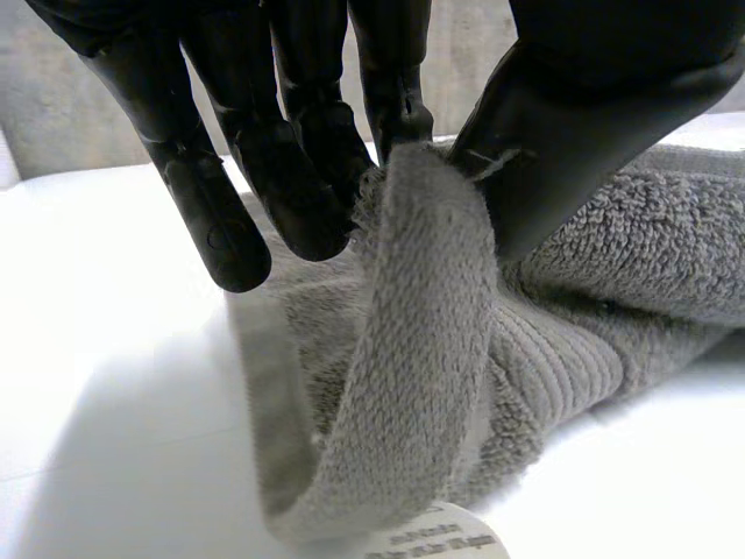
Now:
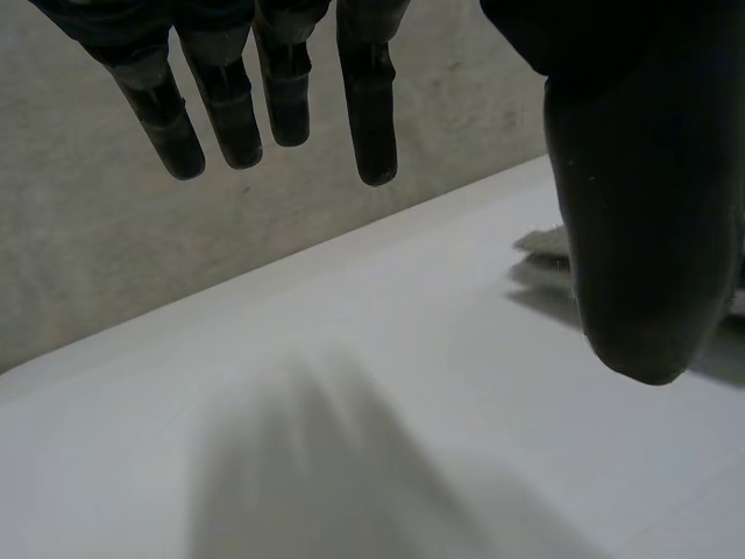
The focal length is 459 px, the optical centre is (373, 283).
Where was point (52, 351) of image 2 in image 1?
[91, 170]
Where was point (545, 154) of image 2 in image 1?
hidden
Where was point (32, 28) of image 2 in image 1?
out of view
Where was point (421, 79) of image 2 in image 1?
out of view
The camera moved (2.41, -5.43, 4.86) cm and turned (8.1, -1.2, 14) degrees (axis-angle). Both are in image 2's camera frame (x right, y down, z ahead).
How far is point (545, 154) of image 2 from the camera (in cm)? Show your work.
In image 1: hidden, so can't triangulate
Depth ≈ 75.6 cm
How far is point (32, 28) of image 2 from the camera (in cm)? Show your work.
In image 1: out of view, so can't triangulate
Depth ≈ 47.8 cm
